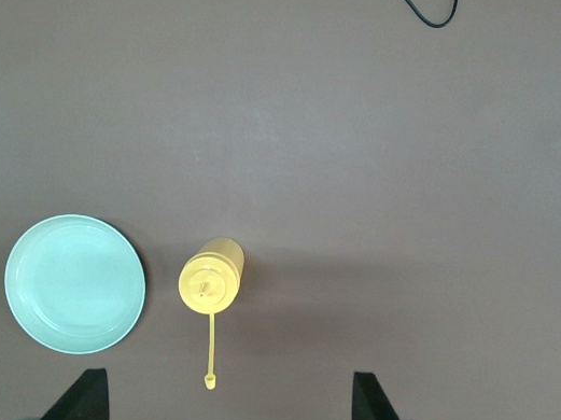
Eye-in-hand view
> depth from camera for the point at <367, 3>
In centimetres, please. Roughly is fine. Write numbers in words.
Fifty-eight centimetres
> Looking at this photo, what's the depth of the point at <56, 268>, in centimetres? Roughly is fine. Write numbers in words.
Fifty-eight centimetres
> What is the distance between the camera and the point at <395, 336>, in centimetres? Roughly is fine. Write numbers in words.
Sixty centimetres
> What's the depth to the point at <116, 344>, in centimetres? Roughly is fine. Write numbers in words.
Fifty-nine centimetres
